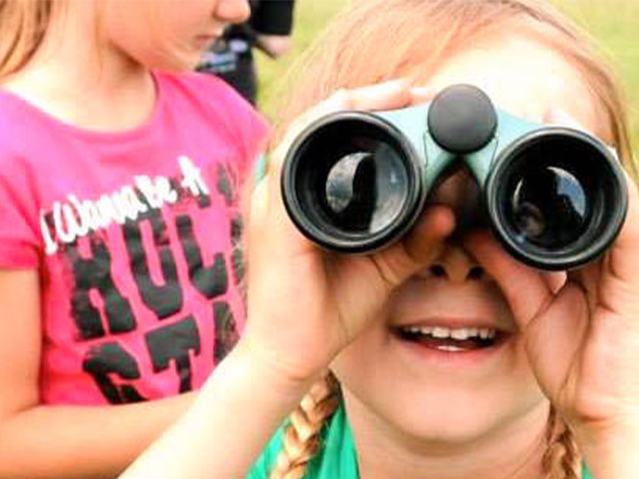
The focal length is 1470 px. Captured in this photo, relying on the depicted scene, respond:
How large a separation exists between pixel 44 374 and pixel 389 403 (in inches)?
35.4

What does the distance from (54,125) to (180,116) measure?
299 millimetres

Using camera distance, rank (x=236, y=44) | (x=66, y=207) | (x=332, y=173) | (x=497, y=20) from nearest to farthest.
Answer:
(x=332, y=173) → (x=497, y=20) → (x=66, y=207) → (x=236, y=44)

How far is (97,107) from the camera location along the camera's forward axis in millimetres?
2320

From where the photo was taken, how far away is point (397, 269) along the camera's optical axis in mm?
1439

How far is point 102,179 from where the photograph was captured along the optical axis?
2.23 meters

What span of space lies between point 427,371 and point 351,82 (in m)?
0.41

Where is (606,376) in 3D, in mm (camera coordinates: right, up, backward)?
(288, -138, -1463)

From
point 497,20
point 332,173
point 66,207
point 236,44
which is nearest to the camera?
point 332,173

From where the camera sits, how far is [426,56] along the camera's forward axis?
162 cm

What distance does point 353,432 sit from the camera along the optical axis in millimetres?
1689

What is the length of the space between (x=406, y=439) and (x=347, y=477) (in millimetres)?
163

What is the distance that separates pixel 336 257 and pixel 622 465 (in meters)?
0.36

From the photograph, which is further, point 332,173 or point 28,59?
point 28,59

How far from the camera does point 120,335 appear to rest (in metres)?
2.23

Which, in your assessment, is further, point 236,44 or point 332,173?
point 236,44

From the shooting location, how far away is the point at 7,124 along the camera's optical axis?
217 centimetres

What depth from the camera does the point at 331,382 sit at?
182 cm

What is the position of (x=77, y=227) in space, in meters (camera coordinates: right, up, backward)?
(-0.35, 0.02, -2.18)

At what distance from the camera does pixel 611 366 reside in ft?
4.79

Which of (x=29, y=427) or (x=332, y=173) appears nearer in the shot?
(x=332, y=173)

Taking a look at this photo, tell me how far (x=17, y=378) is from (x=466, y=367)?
3.02 ft

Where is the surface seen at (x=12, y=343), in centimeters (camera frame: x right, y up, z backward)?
(-44, -15, -214)
